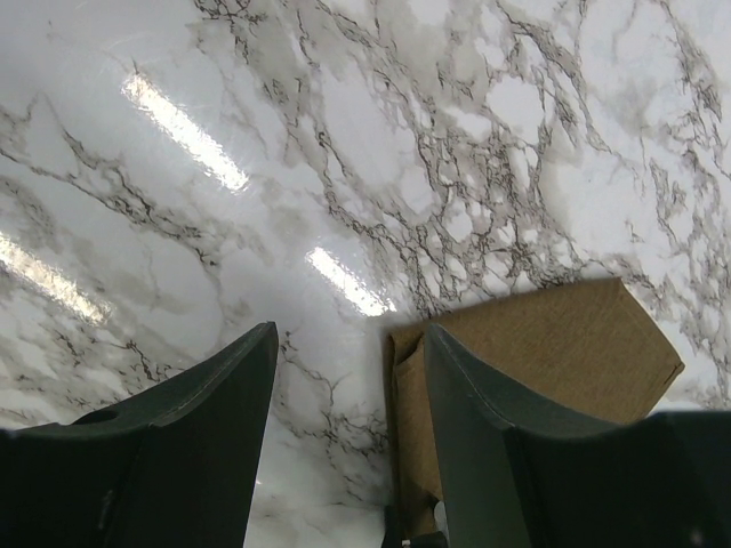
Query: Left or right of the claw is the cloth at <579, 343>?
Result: right
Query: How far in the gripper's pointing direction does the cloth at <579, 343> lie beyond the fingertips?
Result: 12.8 cm
